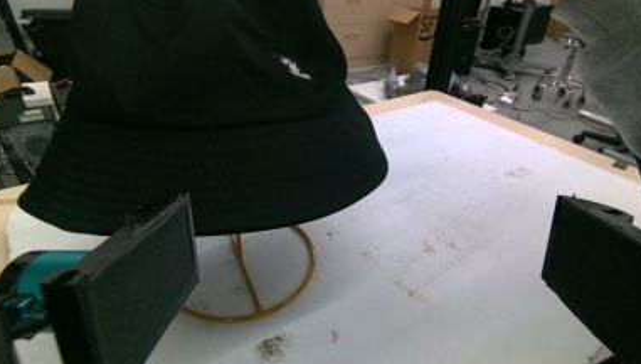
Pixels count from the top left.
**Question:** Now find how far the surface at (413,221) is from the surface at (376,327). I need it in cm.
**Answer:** Around 17.1 centimeters, point to point.

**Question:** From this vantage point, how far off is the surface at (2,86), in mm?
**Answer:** Around 2032 millimeters.

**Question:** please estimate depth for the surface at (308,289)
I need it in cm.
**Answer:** It's 36.6 centimeters away.

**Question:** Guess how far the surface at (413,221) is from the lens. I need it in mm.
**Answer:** It's about 464 millimeters away.

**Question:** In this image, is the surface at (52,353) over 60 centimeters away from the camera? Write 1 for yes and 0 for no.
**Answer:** 0

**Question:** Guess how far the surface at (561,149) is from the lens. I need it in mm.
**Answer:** Depth: 665 millimeters.

